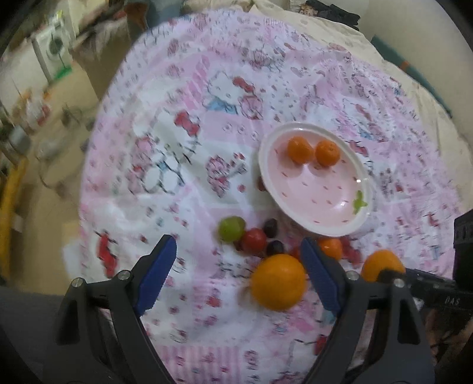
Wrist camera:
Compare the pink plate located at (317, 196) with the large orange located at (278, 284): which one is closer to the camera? the large orange
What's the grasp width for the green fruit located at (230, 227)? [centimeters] roughly 2.9 centimeters
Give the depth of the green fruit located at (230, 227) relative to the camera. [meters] roughly 0.191 meters
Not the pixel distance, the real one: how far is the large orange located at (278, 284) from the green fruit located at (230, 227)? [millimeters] roughly 78 millimeters
